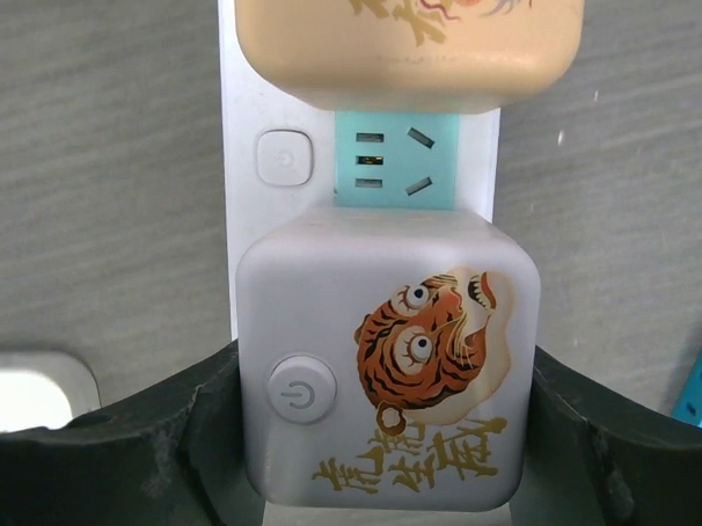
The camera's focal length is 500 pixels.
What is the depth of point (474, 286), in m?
0.090
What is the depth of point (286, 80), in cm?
8.8
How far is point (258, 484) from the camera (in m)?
0.101
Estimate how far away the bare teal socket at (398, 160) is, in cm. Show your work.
Physical size: about 3.2 cm
Opposite edges: (336, 158), (456, 162)
Apparent size = sqrt((456 - 336)^2 + (162 - 158)^2) = 120 px
Depth = focal length * physical size / apparent size = 500 * 3.2 / 120 = 13.3 cm
